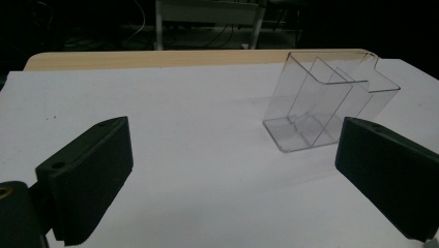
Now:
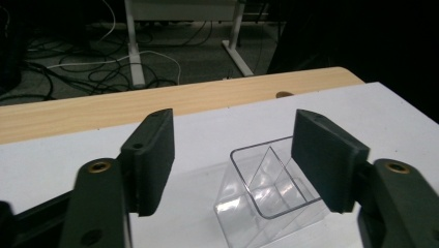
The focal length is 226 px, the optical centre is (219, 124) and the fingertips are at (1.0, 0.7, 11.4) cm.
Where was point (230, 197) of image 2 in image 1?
[276, 118]
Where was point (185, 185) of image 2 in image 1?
[233, 108]
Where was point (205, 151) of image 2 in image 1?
[251, 88]
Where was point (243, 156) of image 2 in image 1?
[300, 56]
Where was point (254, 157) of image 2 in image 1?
[308, 59]
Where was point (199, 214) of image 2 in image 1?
[248, 126]
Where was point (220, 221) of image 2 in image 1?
[269, 131]
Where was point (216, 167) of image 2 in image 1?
[262, 99]
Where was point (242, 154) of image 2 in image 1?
[299, 55]
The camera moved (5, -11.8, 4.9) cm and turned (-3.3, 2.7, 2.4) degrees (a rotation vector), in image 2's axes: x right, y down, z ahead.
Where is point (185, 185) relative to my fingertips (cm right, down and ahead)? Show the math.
Same point in image 1: (233, 108)
Lens distortion: small
With the camera's turn undone = (233, 108) rotated by (3.3, -2.7, -2.4) degrees = (221, 95)
Disparity in y = 95 − 185 = -90 px
Pixels from centre = 95 − 124 = -29 px
Depth = (focal length × move down − pixels from centre × move ahead) / disparity = (226 × (-11.8) − (-29) × 4.9) / (-90) = (-2666.8 − (-142.1)) / (-90) = -2524.7 / (-90) = 28.1 cm
Right of the camera = (x − centre x) × depth / focal length = (185 − 219) × 28.1 / 226 = -4.2 cm
Down from the camera = (y − centre y) × depth / focal length = (185 − 124) × 28.1 / 226 = 7.6 cm
From the fingertips = (right, down, depth) − fingertips = (-4.2, 7.6, 28.1) − (1.0, 0.7, 11.4) = (-5.2, 6.9, 16.7) cm
Would closing now pinch that exact spot? no
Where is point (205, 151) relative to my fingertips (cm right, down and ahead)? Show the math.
Same point in image 1: (251, 88)
Lens distortion: small
With the camera's turn undone = (251, 88) rotated by (3.3, -2.7, -2.4) degrees = (239, 74)
Disparity in y = 74 − 151 = -77 px
Pixels from centre = 74 − 124 = -50 px
Depth = (focal length × move down − pixels from centre × move ahead) / disparity = (226 × (-11.8) − (-50) × 4.9) / (-77) = (-2666.8 − (-245)) / (-77) = -2421.8 / (-77) = 31.5 cm
Right of the camera = (x − centre x) × depth / focal length = (205 − 219) × 31.5 / 226 = -2.0 cm
Down from the camera = (y − centre y) × depth / focal length = (151 − 124) × 31.5 / 226 = 3.8 cm
From the fingertips = (right, down, depth) − fingertips = (-2.0, 3.8, 31.5) − (1.0, 0.7, 11.4) = (-3.0, 3.1, 20.1) cm
Would closing now pinch that exact spot? no
